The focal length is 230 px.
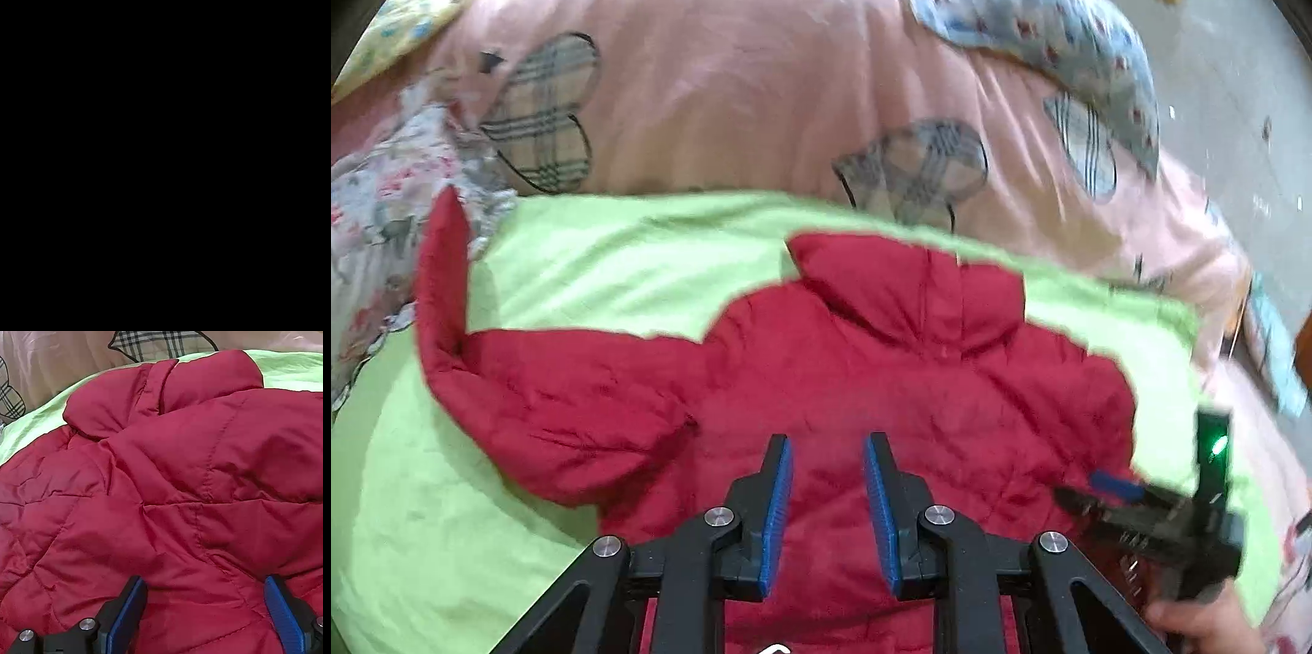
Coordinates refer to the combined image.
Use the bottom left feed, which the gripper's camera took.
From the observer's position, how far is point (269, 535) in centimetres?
9.5

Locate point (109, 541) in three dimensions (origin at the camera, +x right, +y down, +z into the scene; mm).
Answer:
(-30, 26, 121)

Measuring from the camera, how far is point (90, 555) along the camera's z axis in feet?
0.398

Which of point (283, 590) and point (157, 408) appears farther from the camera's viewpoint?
point (157, 408)

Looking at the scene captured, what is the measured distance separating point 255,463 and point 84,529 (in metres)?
0.101

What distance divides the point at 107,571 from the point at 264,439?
11.0cm

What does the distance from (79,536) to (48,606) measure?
0.164ft

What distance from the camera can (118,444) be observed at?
0.533 feet

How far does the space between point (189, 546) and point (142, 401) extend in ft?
0.593

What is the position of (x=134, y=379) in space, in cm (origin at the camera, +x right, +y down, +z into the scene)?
(-3.7, -13.8, 25.0)

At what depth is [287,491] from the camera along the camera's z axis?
0.318ft

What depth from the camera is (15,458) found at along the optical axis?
0.238 metres

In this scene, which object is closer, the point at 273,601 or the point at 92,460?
the point at 273,601

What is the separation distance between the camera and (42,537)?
13.6 cm

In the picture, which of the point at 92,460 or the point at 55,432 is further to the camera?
the point at 55,432

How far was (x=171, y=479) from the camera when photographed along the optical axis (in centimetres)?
13.0

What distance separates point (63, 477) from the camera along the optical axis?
0.159 metres
